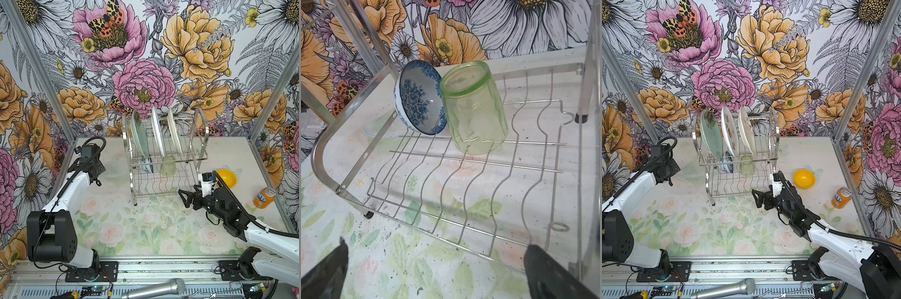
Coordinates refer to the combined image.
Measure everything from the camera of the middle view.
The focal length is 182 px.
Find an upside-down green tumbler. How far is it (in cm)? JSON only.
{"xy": [474, 109], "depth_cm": 21.1}
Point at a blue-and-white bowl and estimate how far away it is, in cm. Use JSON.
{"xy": [418, 103], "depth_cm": 35.7}
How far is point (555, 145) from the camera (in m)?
0.277
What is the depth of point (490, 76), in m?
0.208
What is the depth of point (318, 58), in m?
0.640
